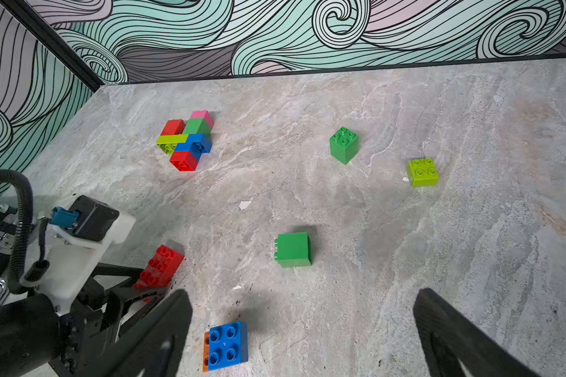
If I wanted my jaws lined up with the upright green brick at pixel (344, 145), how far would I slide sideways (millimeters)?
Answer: 68 to the right
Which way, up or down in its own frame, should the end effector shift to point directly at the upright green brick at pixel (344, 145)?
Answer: down
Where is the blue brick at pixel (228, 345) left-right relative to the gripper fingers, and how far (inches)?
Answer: 3 to the left
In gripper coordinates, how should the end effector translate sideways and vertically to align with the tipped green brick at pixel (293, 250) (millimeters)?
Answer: 7 to the left, then 120 down
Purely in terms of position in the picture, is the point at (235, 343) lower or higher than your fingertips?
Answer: Lower.
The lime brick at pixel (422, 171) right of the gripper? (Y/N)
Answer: Y.
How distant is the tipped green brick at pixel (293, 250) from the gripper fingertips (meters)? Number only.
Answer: 0.19
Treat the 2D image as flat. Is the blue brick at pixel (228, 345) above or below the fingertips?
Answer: Below.
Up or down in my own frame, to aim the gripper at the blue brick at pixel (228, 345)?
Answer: down
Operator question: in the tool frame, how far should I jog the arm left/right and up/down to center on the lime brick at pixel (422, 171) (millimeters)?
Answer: 174 to the right, then 56 down
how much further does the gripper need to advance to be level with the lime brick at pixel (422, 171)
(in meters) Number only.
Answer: 0.23
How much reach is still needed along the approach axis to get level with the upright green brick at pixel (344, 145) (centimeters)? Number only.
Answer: 27
